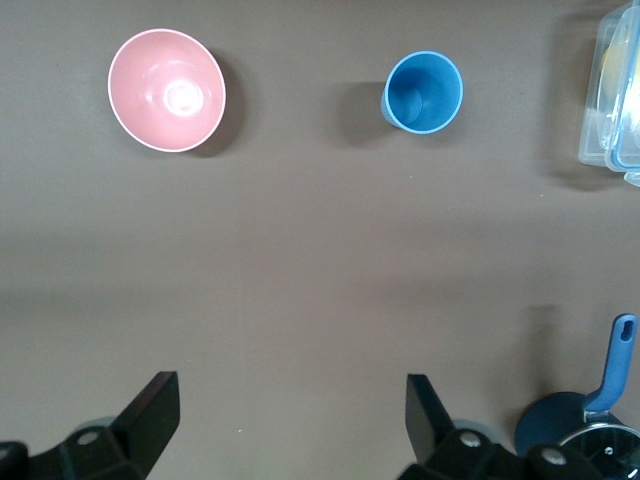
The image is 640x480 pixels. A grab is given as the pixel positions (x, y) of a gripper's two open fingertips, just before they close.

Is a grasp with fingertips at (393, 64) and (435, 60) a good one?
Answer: No

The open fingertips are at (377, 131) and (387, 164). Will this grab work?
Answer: No

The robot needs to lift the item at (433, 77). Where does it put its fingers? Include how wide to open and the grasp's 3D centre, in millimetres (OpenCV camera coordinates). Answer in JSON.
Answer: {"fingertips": [[413, 112], [437, 151]], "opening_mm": 53, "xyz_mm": [120, -127, 448]}

